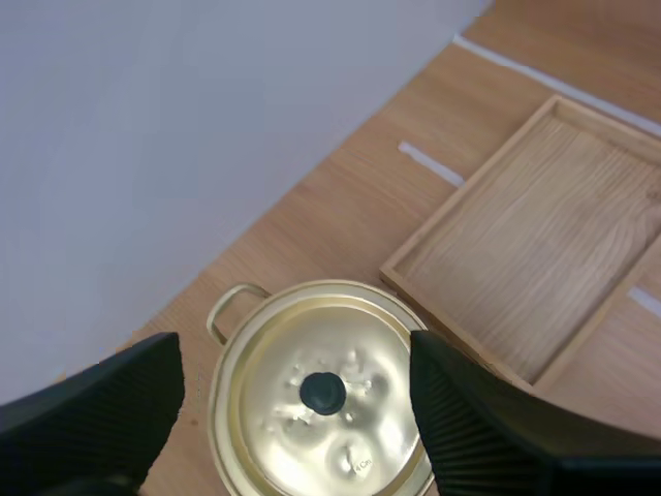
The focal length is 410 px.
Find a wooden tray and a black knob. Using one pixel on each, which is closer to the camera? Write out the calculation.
Wooden tray: at (520, 266), depth ≈ 37.1 cm
Black knob: at (322, 392), depth ≈ 26.9 cm
Compare the depths: 26.9 < 37.1
Answer: black knob
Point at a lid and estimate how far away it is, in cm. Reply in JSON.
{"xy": [311, 417], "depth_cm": 28.6}
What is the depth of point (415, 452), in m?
0.268
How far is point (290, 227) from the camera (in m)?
0.458
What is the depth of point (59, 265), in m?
0.295
